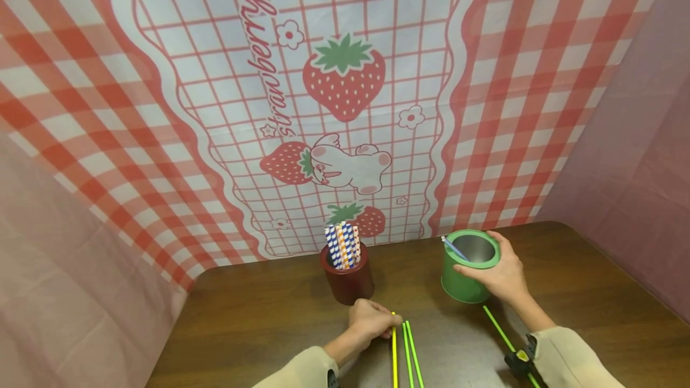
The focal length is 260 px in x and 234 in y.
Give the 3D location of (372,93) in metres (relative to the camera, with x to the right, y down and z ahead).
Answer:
(0.053, -0.177, 0.418)

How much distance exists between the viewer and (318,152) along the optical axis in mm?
491

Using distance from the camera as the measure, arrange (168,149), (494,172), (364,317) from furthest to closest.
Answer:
(168,149) → (494,172) → (364,317)

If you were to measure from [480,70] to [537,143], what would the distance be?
0.787ft

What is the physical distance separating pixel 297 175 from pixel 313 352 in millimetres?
337

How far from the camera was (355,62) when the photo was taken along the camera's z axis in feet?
1.259

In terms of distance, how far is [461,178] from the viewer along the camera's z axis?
57.0 centimetres

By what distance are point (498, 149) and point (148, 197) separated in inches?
28.94

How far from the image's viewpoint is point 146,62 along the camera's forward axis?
36.8 centimetres

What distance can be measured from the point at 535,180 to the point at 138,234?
0.884 m

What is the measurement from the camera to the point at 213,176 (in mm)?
523

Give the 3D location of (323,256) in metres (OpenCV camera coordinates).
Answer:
(-0.033, 0.146, 0.549)

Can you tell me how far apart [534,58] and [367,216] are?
0.444 m

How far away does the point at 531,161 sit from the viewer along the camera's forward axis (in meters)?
0.564

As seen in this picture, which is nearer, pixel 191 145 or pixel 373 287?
pixel 191 145

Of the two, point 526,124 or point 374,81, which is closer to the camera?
point 374,81

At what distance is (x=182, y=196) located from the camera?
0.557 m

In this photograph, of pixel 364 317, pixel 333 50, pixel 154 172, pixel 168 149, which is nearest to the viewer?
pixel 333 50

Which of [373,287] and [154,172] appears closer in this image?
[154,172]

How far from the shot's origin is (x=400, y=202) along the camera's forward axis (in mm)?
601

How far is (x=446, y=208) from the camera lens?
25.01 inches

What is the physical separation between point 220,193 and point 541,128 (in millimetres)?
666

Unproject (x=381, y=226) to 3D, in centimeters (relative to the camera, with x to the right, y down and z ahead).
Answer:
(10.8, 9.2, 66.0)
